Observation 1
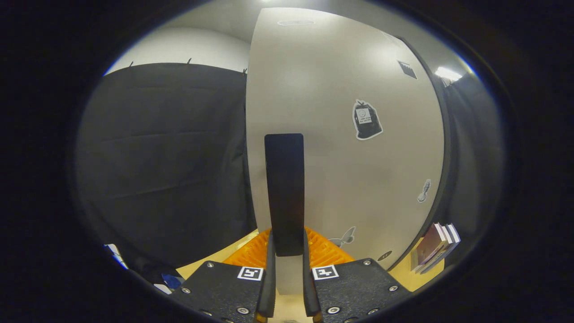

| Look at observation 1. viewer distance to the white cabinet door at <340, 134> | 150 millimetres |
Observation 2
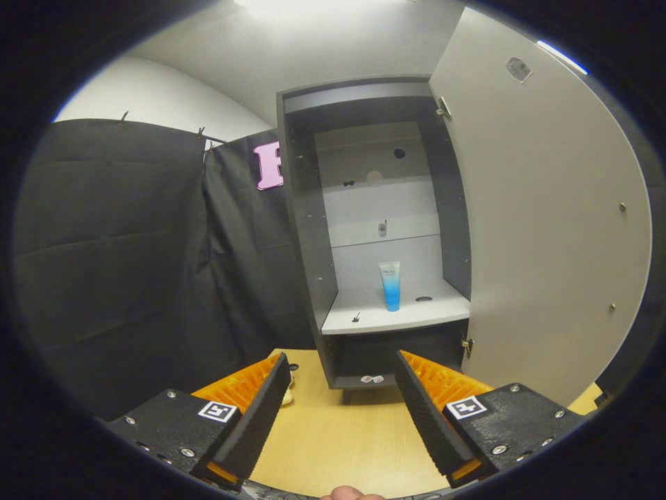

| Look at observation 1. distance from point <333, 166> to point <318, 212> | 63 millimetres |
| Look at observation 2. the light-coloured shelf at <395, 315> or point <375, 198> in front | the light-coloured shelf at <395, 315> |
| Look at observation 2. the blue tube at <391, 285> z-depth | 508 millimetres |
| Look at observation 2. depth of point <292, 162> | 443 millimetres |
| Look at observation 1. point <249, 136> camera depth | 138 millimetres |
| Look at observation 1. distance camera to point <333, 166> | 154 millimetres |
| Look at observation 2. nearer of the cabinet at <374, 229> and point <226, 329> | the cabinet at <374, 229> |
